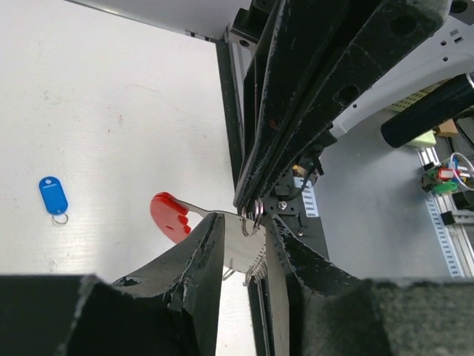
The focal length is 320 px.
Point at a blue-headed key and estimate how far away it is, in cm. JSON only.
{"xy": [53, 194], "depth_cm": 37.0}
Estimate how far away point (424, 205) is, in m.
0.730
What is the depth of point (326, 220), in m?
0.566
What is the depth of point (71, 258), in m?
0.358
